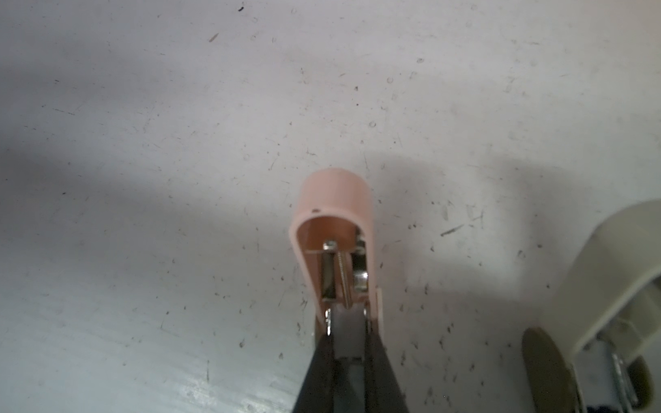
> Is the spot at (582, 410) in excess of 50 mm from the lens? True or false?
True
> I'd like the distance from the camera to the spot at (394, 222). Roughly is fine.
The distance from the camera to the spot at (394, 222) is 133 mm.
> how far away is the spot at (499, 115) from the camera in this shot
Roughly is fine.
The estimated depth of the spot at (499, 115) from the camera is 137 mm.
